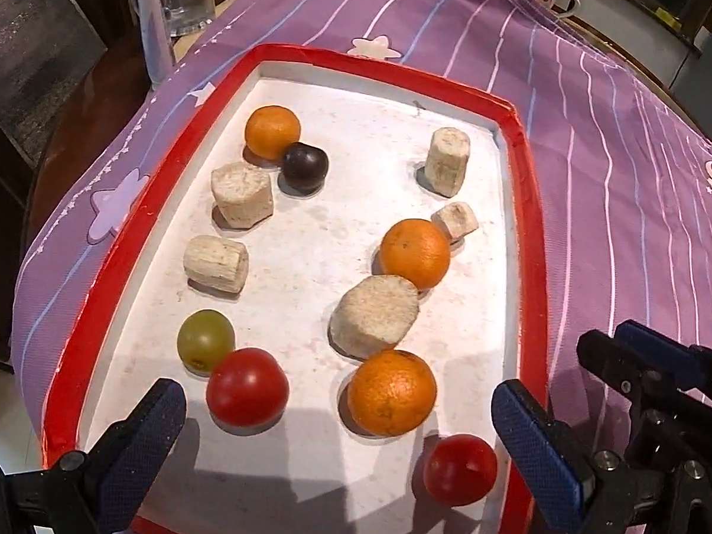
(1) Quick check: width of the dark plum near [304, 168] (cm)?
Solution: Roughly 2.6 centimetres
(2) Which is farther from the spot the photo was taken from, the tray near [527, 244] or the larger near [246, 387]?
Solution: The tray
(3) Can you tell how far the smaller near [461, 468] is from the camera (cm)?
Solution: Roughly 12.1 centimetres
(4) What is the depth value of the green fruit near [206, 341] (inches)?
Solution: Roughly 5.5 inches
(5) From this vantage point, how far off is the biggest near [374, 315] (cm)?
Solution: Roughly 14.5 centimetres
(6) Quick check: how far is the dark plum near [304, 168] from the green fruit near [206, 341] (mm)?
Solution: Roughly 104 millimetres
